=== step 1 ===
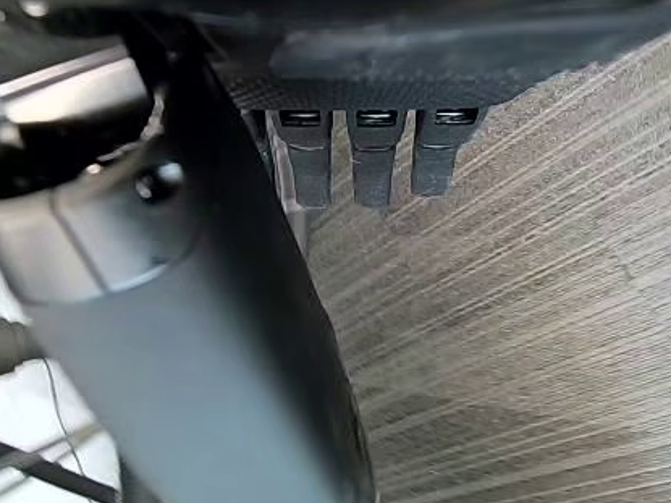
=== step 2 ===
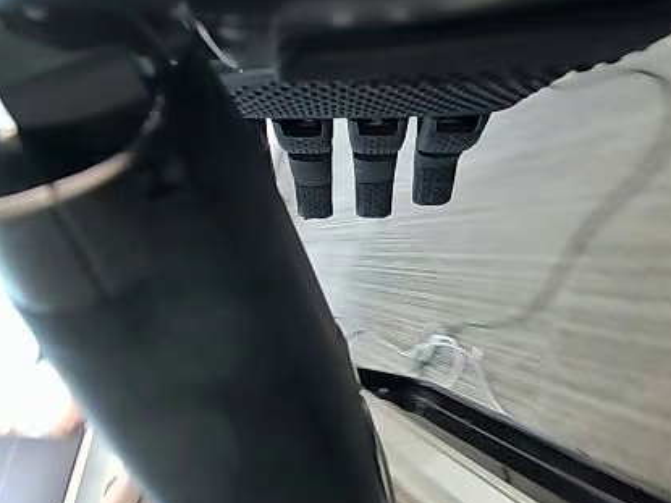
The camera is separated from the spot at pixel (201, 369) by 6 cm.
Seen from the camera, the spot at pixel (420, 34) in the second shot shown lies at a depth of 6 cm.
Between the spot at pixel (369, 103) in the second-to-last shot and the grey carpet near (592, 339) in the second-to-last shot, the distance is 60 cm.
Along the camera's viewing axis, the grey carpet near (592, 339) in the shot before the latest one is 60 cm out.
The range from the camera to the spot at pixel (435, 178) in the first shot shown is 17 cm.
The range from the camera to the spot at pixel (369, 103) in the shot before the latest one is 10 cm.
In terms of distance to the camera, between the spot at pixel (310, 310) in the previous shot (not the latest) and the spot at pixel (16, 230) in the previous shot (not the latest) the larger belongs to the spot at pixel (310, 310) in the previous shot (not the latest).
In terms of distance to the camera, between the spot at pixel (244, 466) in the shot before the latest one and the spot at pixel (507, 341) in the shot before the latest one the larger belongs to the spot at pixel (507, 341) in the shot before the latest one.
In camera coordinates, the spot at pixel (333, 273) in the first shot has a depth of 80 cm.
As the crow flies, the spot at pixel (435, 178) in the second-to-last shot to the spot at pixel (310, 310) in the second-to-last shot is 11 cm.
